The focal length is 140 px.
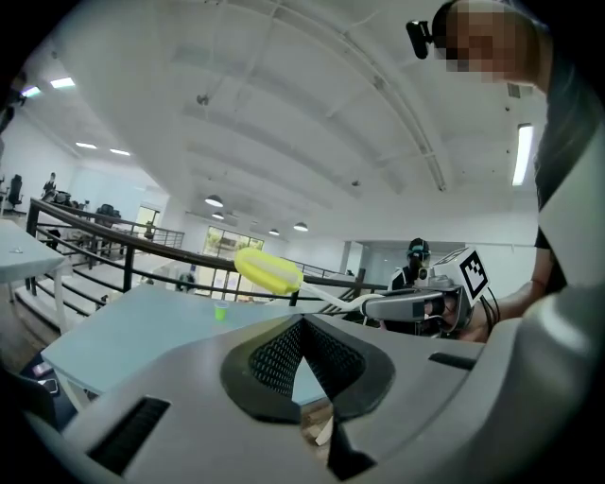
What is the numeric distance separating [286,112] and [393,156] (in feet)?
7.438

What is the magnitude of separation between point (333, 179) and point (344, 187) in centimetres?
47.9

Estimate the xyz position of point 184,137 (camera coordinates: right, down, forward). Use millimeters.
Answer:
(-3067, -2817, 2624)

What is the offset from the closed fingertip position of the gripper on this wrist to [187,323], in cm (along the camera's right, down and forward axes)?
(-51.4, 30.8, 38.1)

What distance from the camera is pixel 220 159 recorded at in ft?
11.256

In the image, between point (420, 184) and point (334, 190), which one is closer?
point (420, 184)

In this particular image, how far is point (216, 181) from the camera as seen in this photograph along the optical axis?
14.617 feet

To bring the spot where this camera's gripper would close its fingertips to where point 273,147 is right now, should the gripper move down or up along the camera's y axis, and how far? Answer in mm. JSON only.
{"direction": "up", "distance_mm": 2304}

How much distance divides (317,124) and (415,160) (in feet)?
6.898

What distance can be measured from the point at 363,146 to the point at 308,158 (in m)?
1.420

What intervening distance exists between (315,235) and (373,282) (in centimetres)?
293.7

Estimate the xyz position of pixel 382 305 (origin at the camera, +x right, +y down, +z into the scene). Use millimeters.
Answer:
(103, 79, 157)

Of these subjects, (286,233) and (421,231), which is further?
(286,233)

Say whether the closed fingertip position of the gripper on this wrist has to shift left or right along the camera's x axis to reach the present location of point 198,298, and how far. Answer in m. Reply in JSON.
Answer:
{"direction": "left", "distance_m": 0.666}

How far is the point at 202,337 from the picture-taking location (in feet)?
1.498

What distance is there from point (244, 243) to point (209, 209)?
213.6 centimetres

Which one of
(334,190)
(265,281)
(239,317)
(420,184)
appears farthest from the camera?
(334,190)

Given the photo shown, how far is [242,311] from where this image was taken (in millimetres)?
834

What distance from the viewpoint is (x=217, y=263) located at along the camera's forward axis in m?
0.949

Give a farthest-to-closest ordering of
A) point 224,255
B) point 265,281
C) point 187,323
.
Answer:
point 224,255 > point 187,323 > point 265,281

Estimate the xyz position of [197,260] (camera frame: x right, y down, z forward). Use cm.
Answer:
(-72.2, 11.9, 86.8)

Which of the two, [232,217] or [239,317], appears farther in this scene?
[232,217]

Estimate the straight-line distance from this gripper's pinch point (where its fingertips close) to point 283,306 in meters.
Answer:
1.141

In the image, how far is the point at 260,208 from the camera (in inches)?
235.91

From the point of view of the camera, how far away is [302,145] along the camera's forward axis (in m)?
2.936

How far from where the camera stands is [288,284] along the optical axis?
16.8 cm

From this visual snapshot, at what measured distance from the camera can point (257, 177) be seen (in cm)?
412.2
